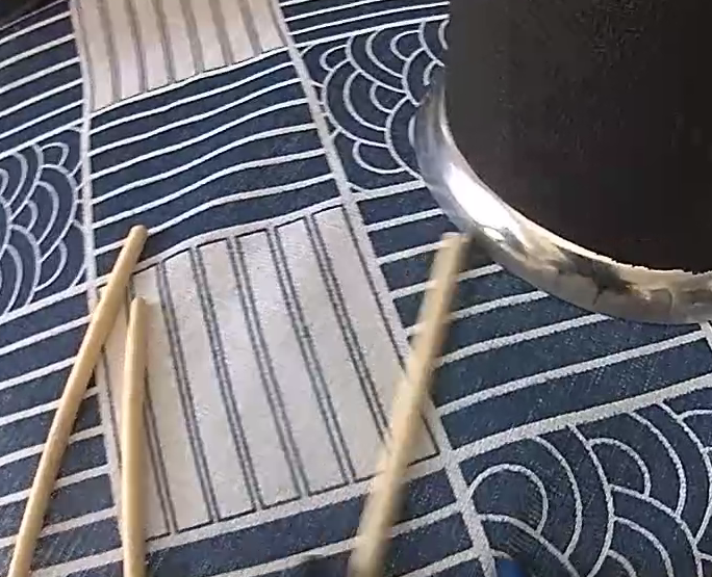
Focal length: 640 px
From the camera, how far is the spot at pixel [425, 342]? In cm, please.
14.8 cm
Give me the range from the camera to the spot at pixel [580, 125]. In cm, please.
12.1 cm
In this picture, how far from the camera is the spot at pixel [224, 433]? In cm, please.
14.1 cm
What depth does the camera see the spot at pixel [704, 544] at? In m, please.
0.115 m
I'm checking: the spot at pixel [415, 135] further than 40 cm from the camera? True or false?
False
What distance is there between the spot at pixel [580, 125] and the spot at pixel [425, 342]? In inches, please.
2.4 in
